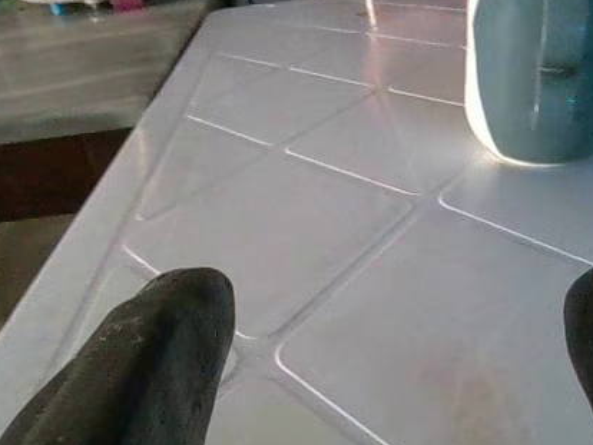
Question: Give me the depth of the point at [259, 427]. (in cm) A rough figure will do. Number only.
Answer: 16

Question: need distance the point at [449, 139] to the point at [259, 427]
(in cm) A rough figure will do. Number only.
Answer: 19

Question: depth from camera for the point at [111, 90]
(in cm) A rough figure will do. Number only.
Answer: 46

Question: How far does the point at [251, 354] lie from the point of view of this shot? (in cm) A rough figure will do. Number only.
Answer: 19

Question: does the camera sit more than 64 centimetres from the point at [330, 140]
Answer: no

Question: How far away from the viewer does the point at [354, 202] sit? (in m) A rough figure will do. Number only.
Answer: 0.26

